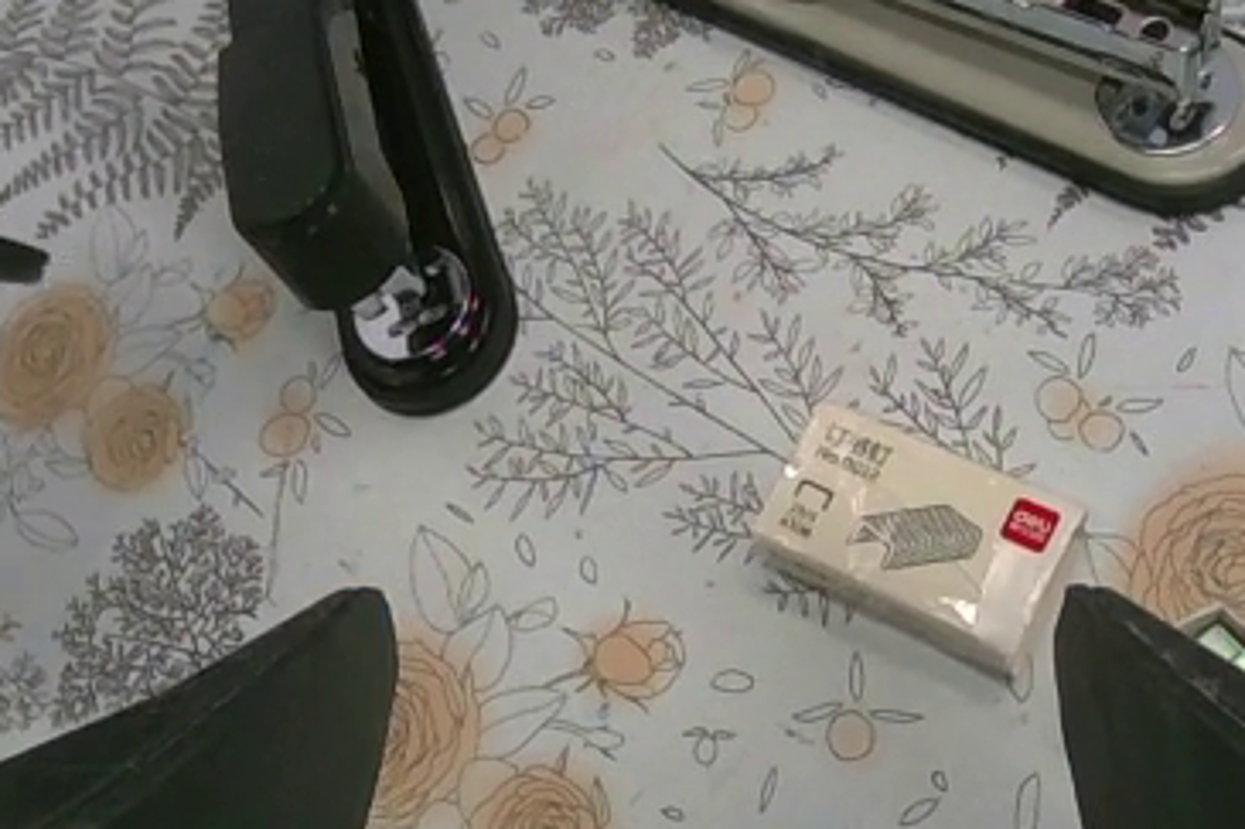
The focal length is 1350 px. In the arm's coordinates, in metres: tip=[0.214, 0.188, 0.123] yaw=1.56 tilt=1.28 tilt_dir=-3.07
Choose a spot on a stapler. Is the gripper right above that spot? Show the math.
Stapler: at (349, 175)
Spot straight below the gripper: (893, 773)
Offset right in the image ≈ -0.087 m
Offset up in the image ≈ 0.103 m
Image right, in the arm's axes = (cos(yaw), sin(yaw)) = (cos(1.56), sin(1.56)) = (0.011, 1.000)
Image up, in the arm's axes = (-sin(yaw), cos(yaw)) = (-1.000, 0.011)
Move = offset right · image right + offset up · image up = -0.087 · (0.011, 1.000) + 0.103 · (-1.000, 0.011) = (-0.104, -0.086) m
New position = tip + move = (0.214, 0.188) + (-0.104, -0.086) = (0.110, 0.102) m
Distance to move = √((-0.104)² + (-0.086)²) = 0.135 m
Lined up (within 0.02 m)? 0.135 ≥ 0.02, so no
